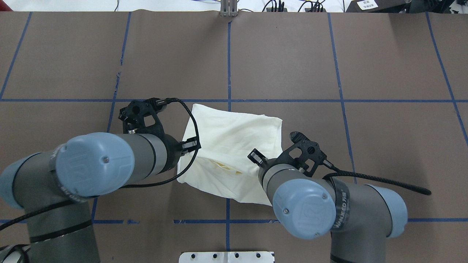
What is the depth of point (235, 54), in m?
0.973
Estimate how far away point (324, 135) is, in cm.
85.9
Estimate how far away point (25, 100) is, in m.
0.892
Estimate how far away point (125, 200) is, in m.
0.772
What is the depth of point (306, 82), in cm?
93.1
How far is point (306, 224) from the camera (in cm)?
33.4
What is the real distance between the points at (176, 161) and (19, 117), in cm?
73.5
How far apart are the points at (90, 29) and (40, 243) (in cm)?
92.8
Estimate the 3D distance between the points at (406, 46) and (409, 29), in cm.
9.8
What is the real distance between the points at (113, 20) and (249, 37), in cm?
54.9
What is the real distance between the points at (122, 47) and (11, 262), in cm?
81.4
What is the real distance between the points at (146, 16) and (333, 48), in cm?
74.9
